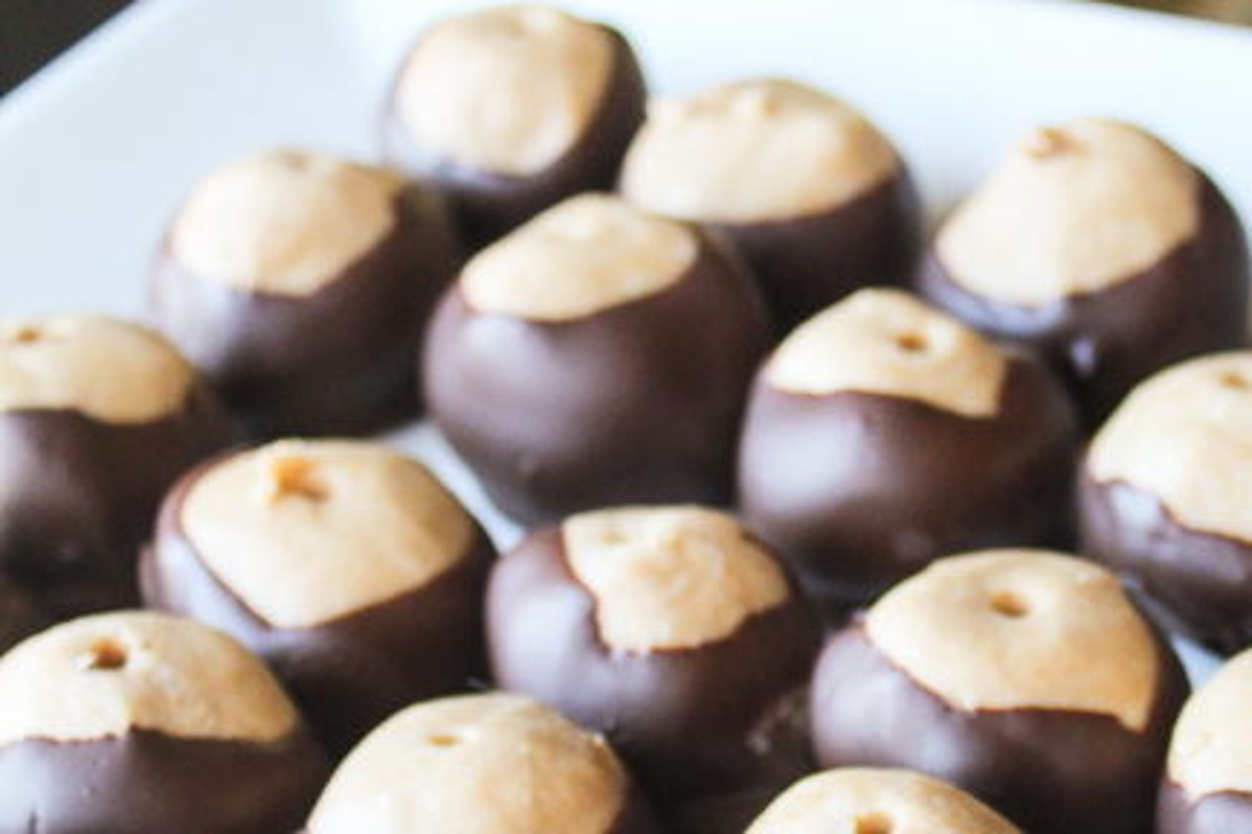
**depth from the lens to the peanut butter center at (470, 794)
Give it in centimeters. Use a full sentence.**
Seen from the camera, the peanut butter center at (470, 794) lies at a depth of 35.6 cm.

